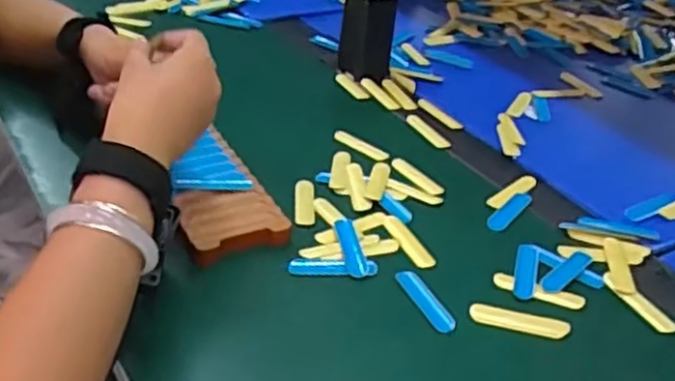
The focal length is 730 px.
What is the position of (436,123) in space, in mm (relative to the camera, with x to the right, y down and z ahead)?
(96, -65, 707)

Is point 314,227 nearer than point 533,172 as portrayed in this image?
Yes

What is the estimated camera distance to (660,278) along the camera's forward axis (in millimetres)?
523

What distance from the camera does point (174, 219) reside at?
0.47 meters

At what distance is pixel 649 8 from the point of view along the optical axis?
1034 mm

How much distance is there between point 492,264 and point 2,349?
1.072 feet

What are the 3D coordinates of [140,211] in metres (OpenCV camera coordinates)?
(-0.114, 0.012, 0.420)

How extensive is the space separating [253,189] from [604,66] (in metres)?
0.49

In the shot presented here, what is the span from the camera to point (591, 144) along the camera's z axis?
2.254 ft

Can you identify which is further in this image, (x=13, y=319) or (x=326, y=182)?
(x=326, y=182)

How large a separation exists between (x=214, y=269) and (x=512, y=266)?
0.21m

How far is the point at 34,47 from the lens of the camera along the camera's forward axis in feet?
2.42

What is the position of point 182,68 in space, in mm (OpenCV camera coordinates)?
(-105, -83, 492)

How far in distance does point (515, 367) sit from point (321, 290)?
0.454 feet

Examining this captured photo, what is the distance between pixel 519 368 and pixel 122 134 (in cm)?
28.4

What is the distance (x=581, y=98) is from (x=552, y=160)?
0.503ft

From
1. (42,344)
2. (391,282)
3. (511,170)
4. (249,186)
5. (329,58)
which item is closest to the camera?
(42,344)

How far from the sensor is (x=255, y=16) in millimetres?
890

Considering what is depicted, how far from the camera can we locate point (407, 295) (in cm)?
49.2

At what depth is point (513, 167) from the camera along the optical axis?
641 millimetres

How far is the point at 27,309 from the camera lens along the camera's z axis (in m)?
0.35

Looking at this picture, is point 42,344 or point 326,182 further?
point 326,182

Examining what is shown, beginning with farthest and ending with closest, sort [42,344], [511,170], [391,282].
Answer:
[511,170] > [391,282] > [42,344]
